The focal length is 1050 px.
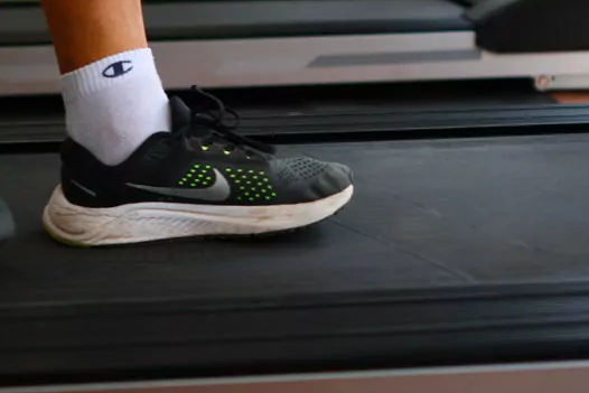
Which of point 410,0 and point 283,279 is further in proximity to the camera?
point 410,0

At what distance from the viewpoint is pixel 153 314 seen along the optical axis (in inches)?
36.4

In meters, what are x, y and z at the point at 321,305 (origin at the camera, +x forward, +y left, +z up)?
(0.94, -0.02, -0.10)

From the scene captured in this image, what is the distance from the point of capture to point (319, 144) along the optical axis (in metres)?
1.60

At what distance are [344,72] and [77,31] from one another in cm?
149

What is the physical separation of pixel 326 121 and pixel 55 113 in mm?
969

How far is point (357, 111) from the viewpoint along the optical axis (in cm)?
178

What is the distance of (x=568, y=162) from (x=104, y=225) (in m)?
0.69

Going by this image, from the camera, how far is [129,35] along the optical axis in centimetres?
110

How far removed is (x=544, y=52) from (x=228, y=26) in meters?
0.77

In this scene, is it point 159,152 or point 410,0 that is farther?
point 410,0

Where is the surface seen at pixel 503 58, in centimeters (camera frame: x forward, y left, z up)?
(255, -51, 34)

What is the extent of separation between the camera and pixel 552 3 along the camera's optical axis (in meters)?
2.50

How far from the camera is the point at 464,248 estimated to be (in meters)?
1.11

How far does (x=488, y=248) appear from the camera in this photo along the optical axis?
1108 mm

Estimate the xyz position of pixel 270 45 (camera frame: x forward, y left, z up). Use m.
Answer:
(2.50, 0.06, 0.36)

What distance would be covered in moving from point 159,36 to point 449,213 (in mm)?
1412

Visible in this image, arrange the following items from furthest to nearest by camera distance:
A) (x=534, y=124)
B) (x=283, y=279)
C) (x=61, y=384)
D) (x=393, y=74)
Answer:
1. (x=393, y=74)
2. (x=534, y=124)
3. (x=283, y=279)
4. (x=61, y=384)

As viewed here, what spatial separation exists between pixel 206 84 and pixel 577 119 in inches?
41.0

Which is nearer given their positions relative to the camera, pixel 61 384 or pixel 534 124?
pixel 61 384

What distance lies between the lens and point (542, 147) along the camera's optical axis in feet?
5.14

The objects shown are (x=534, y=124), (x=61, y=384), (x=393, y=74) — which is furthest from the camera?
(x=393, y=74)

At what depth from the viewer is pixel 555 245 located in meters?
1.12
